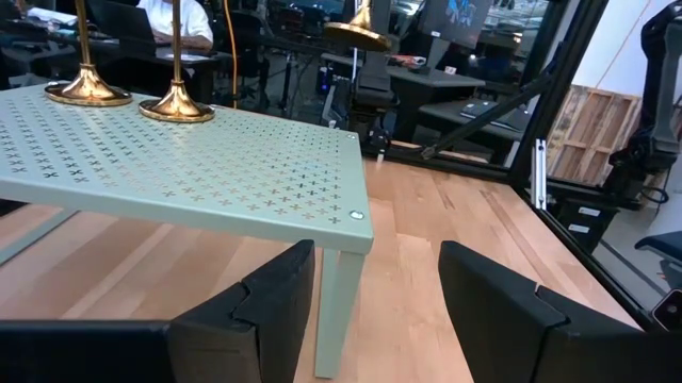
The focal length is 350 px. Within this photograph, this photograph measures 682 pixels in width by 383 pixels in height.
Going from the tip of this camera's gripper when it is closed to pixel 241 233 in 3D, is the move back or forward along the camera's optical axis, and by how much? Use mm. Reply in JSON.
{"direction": "forward", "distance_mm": 88}

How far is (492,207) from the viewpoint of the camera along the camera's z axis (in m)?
0.640

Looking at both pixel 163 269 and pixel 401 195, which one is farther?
pixel 401 195

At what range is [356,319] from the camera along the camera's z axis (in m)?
0.325

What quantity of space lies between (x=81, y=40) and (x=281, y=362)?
0.370 m

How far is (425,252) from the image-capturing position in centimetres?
45.6

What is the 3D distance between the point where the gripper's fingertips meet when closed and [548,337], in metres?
0.058

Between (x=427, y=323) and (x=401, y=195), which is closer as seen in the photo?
(x=427, y=323)

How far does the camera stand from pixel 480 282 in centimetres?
7.9

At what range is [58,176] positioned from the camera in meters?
0.195

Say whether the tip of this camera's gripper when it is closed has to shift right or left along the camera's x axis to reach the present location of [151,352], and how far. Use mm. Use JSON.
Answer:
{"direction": "left", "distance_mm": 30}

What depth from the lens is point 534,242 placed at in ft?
1.786

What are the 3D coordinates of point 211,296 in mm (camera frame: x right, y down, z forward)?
(-122, 94, 316)

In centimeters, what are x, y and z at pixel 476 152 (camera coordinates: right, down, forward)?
(40.3, -12.8, 104.6)

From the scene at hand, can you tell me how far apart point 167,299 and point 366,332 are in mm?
179

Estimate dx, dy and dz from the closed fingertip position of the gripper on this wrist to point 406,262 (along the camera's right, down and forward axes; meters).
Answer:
(0.067, 0.065, 0.317)

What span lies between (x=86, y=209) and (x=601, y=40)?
13.625 feet

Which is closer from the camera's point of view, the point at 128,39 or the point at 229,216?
the point at 229,216

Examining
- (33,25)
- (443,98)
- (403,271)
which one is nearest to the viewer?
(403,271)

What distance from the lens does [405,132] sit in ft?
3.909

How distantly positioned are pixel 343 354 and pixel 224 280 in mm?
137

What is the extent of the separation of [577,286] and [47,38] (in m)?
2.632

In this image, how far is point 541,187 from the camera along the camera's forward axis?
689 mm

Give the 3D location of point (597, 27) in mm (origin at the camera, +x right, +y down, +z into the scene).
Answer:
(465, -309, 627)

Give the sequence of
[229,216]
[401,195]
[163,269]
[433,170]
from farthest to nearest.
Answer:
[433,170] → [401,195] → [163,269] → [229,216]

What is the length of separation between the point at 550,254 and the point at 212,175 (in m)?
0.503

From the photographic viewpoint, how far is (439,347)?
0.313 meters
